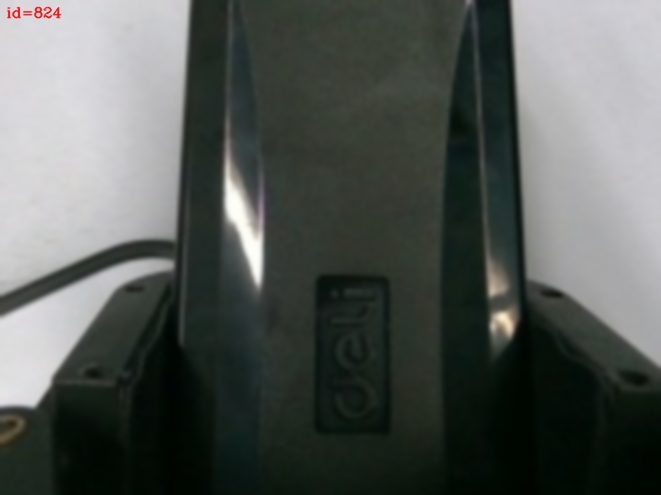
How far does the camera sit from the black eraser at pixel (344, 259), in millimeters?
79 millimetres.

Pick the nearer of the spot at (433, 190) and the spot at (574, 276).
The spot at (433, 190).

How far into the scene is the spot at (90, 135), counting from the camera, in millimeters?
119 millimetres.

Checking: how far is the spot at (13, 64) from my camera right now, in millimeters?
120 millimetres.

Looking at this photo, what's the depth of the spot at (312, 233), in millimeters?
79 millimetres.

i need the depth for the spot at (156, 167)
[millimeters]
120 millimetres.

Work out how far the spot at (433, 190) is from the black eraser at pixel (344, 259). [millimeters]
15 millimetres.

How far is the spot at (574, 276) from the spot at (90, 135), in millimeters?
100 millimetres.

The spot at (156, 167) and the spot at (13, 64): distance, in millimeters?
36 millimetres.

